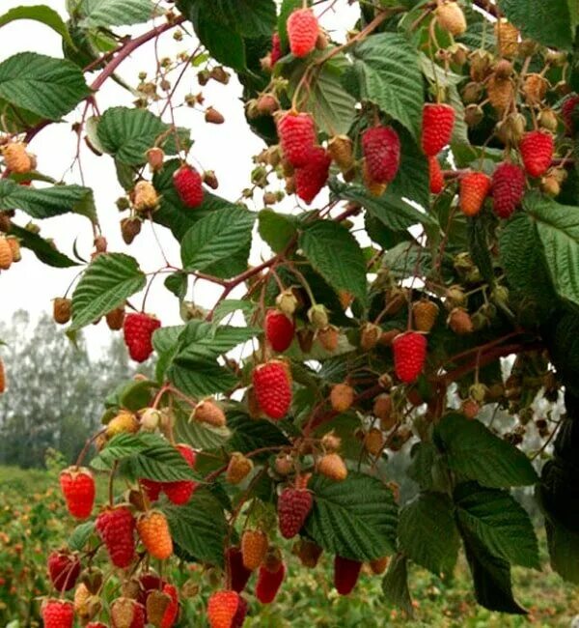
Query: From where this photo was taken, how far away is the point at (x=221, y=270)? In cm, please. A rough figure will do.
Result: 114 centimeters
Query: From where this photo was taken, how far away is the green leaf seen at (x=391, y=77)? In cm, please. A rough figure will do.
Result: 92 centimeters
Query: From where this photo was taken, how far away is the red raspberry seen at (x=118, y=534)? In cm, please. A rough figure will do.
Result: 95 centimeters
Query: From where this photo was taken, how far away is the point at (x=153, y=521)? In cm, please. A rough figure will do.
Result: 95 centimeters
